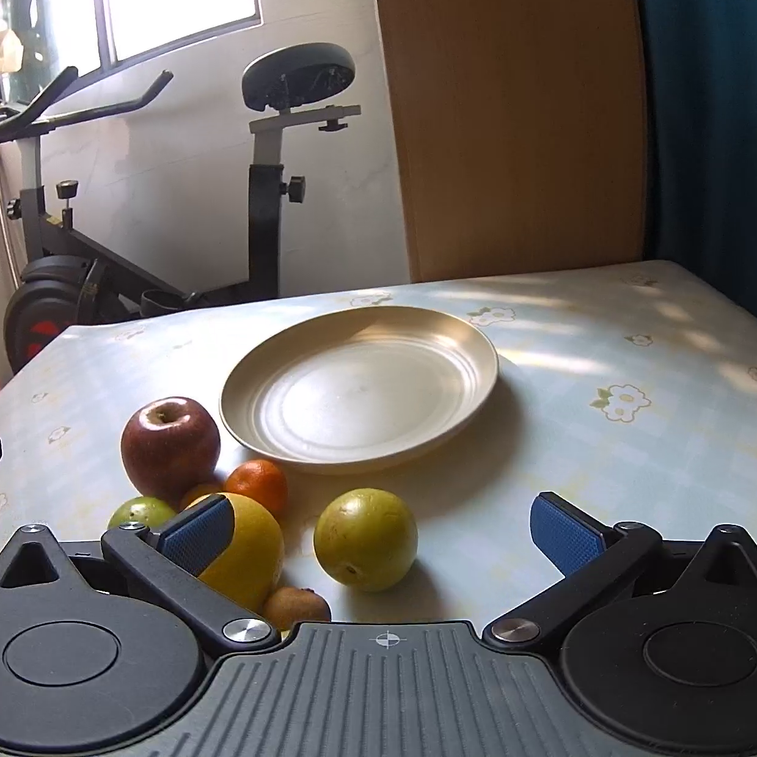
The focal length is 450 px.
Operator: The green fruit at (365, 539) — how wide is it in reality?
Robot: ~0.04 m
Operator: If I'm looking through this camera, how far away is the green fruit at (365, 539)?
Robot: ~0.17 m
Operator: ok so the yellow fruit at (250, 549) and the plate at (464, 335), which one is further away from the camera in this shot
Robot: the plate
